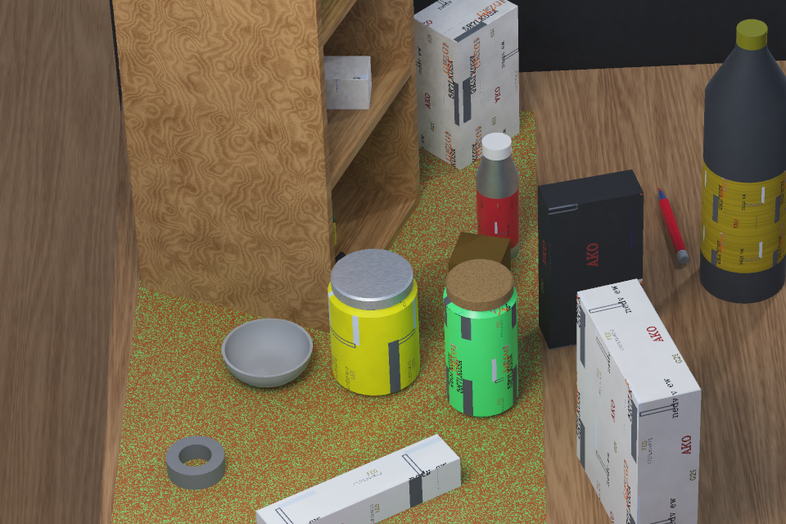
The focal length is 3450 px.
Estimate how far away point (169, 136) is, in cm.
342.2
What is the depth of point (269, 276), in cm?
348.5
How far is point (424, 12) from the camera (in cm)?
364.3
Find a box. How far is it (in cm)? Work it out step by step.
Position in the image: (466, 76)
Edges: (417, 85), (518, 84)
Apparent span = √((518 - 417)² + (85 - 84)²) = 101 px
True span ≈ 11.2 cm
Distance from the camera = focal length × true span / apparent span = 3450 × 11.2 / 101 = 382.6 cm
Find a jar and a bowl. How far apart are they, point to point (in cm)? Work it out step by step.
Jar: pixel (481, 338), depth ≈ 332.2 cm
Bowl: pixel (267, 351), depth ≈ 347.3 cm
Difference across the image ≈ 21.2 cm
Depth difference = 347.3 - 332.2 = 15.1 cm
Total distance = √(difference across the image² + depth difference²) = √(21.2² + 15.1²) = 26.0 cm
